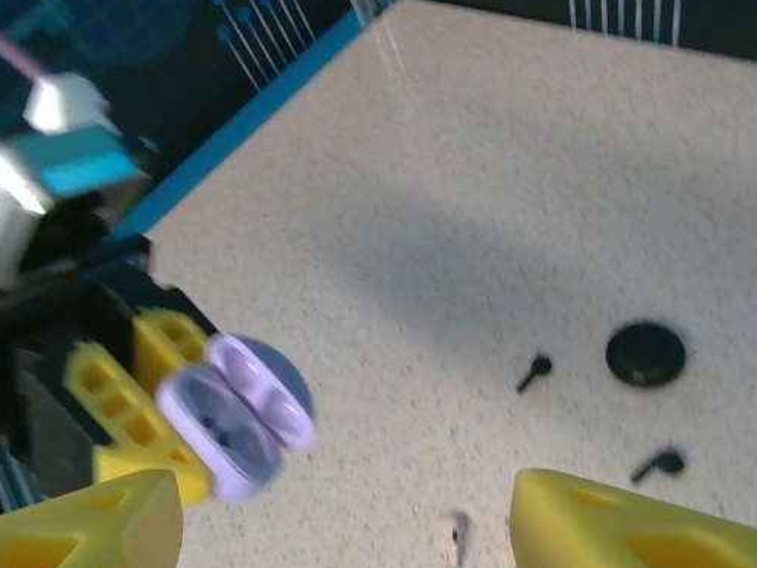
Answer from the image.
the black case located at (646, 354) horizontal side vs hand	Right
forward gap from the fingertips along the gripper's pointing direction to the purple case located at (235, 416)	0.093 meters
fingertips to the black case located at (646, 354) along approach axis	0.265 meters
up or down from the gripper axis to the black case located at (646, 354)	Down
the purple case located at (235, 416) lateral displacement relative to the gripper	Left 0.036 meters
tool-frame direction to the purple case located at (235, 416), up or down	Down
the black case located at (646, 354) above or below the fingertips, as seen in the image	Above
